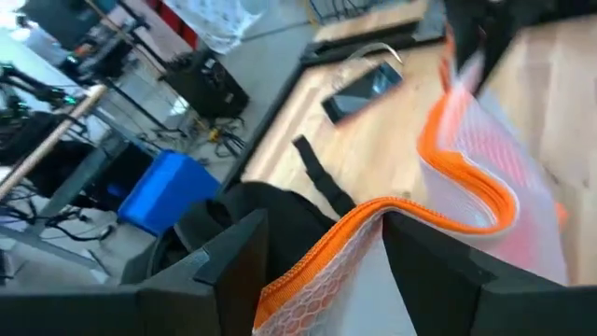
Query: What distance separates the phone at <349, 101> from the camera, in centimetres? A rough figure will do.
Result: Roughly 57 centimetres.
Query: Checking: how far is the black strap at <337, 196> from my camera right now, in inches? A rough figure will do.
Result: Roughly 18 inches.
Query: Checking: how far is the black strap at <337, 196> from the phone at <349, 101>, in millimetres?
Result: Roughly 208 millimetres.
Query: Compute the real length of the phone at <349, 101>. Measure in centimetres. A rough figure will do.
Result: Roughly 15 centimetres.
